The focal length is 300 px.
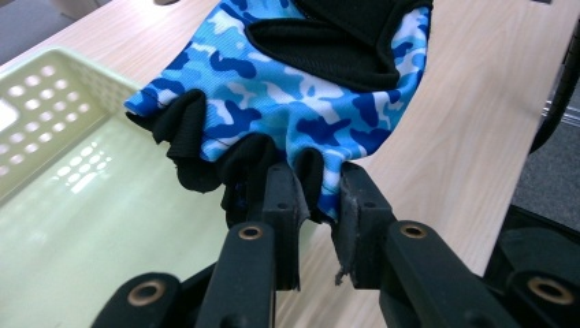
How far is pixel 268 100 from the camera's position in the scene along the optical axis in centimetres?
9.2

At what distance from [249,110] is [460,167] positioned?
231 millimetres

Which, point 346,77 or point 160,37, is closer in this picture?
point 346,77

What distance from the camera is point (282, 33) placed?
0.303 ft

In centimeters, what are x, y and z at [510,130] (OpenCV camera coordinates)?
(20.5, -3.1, 27.4)

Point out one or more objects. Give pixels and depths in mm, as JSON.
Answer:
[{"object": "pale green perforated plastic basket", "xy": [62, 96], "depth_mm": 285}]

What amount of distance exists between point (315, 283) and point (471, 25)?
36.1 centimetres

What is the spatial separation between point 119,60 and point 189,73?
36.7 centimetres

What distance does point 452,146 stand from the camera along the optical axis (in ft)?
0.882

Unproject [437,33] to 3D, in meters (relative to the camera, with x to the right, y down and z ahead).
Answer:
(0.179, -0.159, 0.359)

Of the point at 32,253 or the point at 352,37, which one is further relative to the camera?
the point at 32,253

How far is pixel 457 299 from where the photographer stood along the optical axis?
1.91 inches

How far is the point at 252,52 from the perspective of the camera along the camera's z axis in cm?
8.7

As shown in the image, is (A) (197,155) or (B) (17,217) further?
(B) (17,217)

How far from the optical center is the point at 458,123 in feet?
0.928

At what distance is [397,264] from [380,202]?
0.016 meters

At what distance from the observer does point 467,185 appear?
247mm

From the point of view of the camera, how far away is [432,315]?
0.155ft
